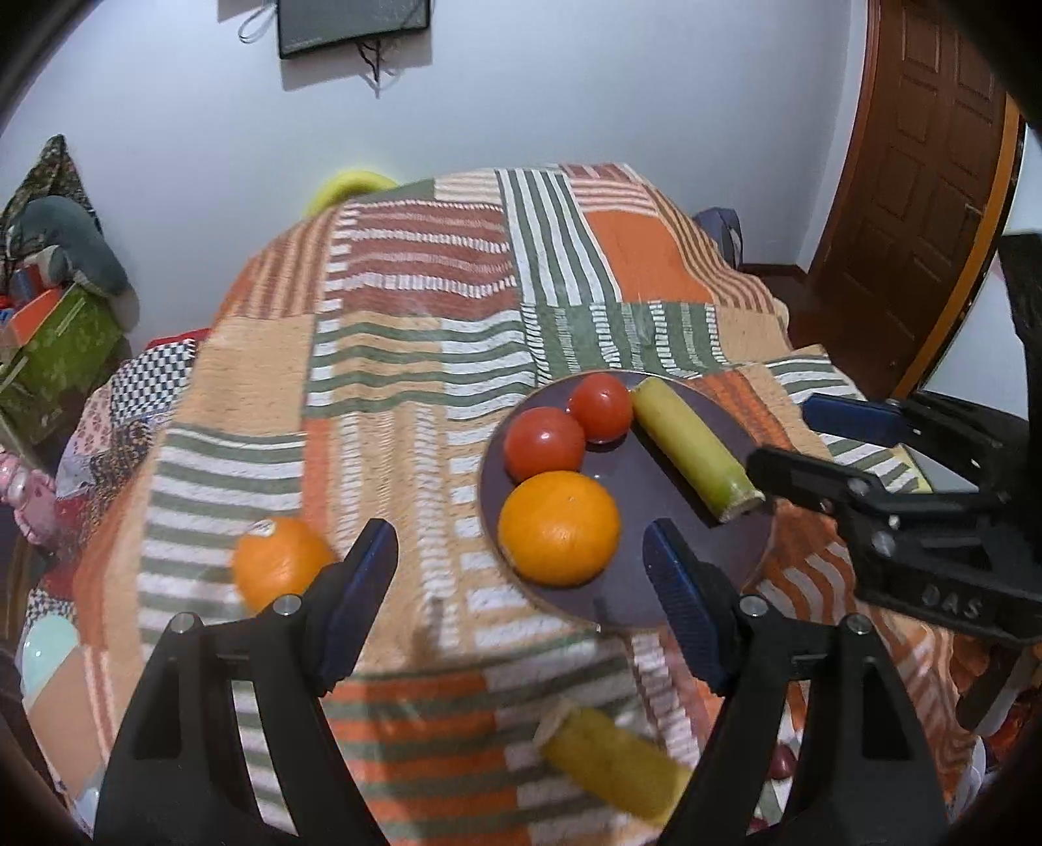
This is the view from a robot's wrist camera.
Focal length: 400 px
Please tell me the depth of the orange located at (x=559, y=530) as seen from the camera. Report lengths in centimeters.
19 cm

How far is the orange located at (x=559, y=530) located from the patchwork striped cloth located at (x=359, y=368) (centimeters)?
21 cm

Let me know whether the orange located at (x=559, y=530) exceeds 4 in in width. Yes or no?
No

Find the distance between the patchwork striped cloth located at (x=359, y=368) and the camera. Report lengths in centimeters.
30 cm

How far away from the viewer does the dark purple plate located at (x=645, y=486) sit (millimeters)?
253 mm

